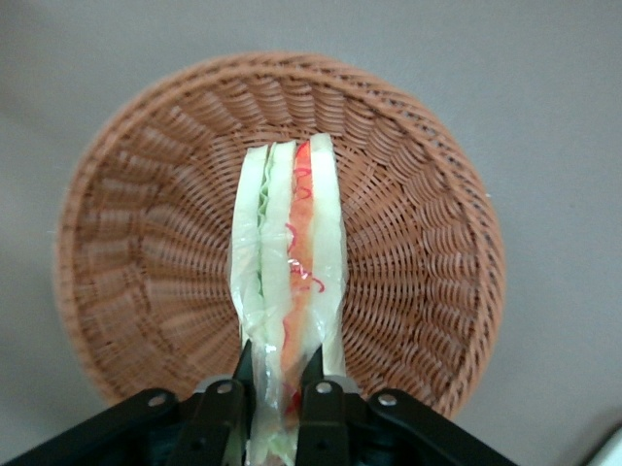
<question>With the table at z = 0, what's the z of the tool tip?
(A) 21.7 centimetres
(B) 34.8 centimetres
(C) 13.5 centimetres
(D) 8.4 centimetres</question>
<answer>C</answer>
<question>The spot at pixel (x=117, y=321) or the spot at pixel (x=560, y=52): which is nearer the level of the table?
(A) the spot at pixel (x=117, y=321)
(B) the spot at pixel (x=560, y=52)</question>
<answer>B</answer>
